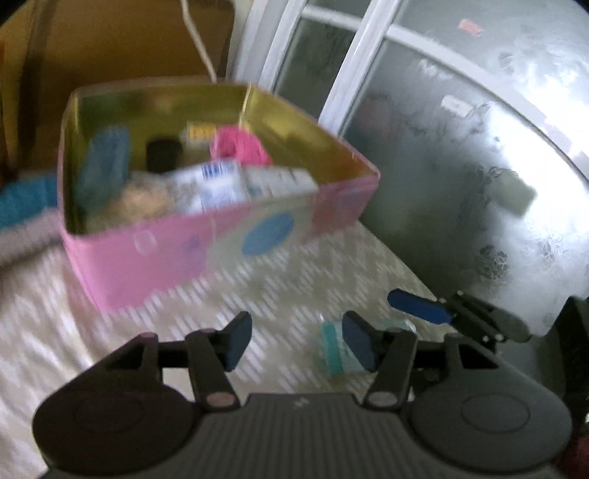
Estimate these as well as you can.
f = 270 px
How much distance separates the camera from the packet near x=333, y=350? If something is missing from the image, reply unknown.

~8 in

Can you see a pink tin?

yes

